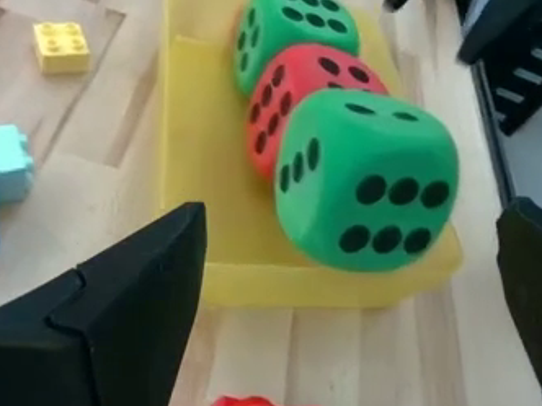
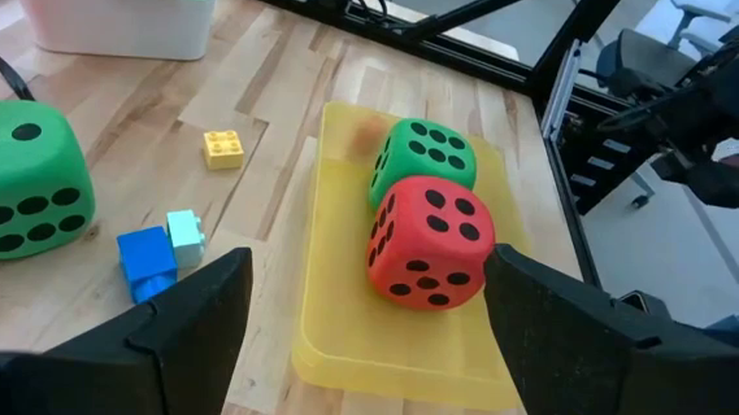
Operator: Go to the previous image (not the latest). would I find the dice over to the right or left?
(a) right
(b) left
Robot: a
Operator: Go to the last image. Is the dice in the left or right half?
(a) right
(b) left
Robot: b
